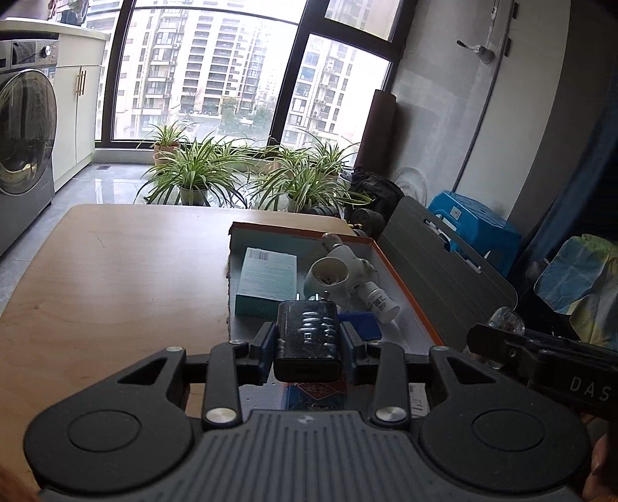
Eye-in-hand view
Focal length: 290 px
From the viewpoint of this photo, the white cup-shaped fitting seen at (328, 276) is 34.1 cm away.
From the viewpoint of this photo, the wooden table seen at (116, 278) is 30.6 cm away.
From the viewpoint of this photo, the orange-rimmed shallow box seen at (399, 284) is 37.9 cm away.
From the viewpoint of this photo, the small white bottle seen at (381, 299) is 35.8 cm away.
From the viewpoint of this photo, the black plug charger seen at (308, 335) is 13.7 cm away.
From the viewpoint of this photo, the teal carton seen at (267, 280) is 33.2 cm away.
